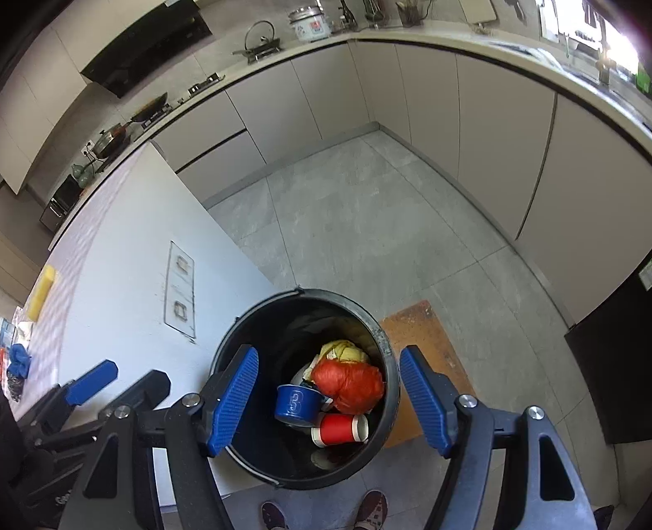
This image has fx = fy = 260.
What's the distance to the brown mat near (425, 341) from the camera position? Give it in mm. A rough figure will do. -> 474
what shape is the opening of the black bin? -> the opening is round.
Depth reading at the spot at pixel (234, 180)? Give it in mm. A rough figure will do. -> 1749
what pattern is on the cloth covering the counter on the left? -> it has a pale checkered pattern.
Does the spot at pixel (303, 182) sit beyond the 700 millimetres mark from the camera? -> Yes
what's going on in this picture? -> a gripper with blue pads is held over a black bin with some trash in it, in a kitchen with light cabinets and a gray tiled floor.
